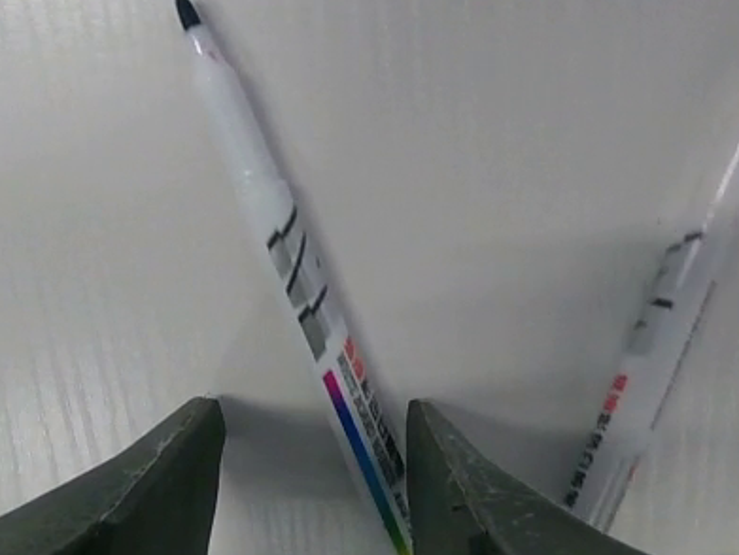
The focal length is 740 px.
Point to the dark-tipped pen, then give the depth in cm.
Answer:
[290, 248], 14.0 cm

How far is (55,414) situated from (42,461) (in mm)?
12

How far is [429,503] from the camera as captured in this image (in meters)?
0.109

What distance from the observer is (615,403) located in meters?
0.146

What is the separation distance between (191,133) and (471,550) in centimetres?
9.1

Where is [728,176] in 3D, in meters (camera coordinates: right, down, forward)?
(0.064, -0.018, 0.136)

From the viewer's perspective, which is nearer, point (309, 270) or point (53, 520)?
point (53, 520)

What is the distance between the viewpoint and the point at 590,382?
14.5cm

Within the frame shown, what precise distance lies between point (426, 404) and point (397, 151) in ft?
0.153

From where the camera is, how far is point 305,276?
0.462ft

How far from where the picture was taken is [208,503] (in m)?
0.137

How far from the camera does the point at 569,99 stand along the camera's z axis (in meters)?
0.134

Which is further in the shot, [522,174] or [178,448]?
[522,174]

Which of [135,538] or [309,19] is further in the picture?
[309,19]

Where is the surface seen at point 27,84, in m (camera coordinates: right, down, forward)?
(-0.062, -0.035, 0.133)

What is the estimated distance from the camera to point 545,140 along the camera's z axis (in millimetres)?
135

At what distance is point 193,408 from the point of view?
0.443 feet

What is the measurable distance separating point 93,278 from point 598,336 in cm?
9.8
